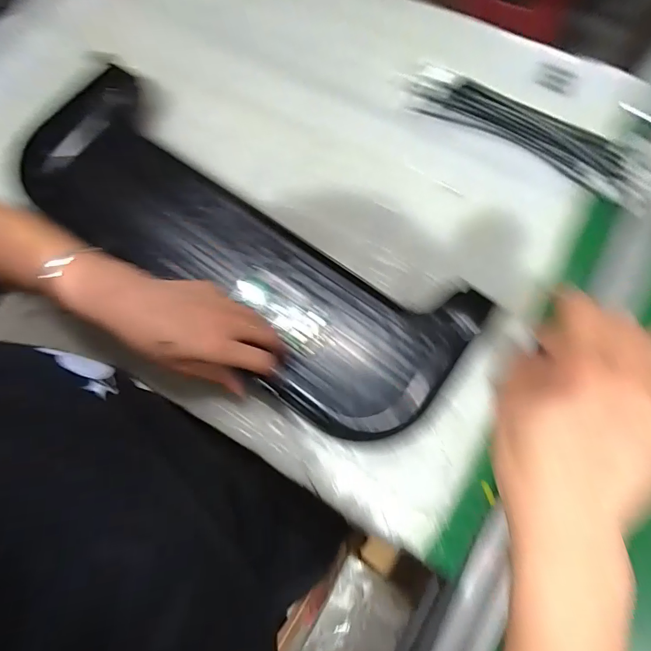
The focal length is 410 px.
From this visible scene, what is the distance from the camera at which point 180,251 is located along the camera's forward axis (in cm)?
43.1

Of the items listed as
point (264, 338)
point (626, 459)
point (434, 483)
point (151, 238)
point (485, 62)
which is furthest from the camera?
point (485, 62)

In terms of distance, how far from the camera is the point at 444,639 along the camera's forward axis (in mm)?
339

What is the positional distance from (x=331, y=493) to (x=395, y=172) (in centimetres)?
34.6

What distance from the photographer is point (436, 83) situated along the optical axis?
47.8cm

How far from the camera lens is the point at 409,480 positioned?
372 millimetres

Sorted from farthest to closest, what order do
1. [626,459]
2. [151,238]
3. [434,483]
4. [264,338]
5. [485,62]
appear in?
[485,62], [151,238], [434,483], [264,338], [626,459]

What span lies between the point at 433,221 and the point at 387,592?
849mm

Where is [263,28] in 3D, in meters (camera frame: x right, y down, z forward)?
(-0.080, -0.386, 0.534)

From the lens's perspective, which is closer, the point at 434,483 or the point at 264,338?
the point at 264,338

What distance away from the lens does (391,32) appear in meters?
0.524

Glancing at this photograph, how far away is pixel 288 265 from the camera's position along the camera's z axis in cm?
41.2

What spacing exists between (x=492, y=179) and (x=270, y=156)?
25.1cm

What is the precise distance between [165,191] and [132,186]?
1.40 inches

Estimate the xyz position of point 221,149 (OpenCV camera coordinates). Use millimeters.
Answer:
(-119, -202, 470)

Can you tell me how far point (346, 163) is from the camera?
466mm

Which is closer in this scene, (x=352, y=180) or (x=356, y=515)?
(x=356, y=515)

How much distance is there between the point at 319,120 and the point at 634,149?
35.4cm

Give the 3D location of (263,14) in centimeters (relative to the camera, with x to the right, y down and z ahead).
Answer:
(-8.1, -40.3, 53.1)

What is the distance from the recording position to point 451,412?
1.239ft

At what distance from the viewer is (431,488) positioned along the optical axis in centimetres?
37.2

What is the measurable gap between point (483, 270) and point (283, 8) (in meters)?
0.429

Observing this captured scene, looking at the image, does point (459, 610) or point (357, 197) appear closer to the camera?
point (459, 610)
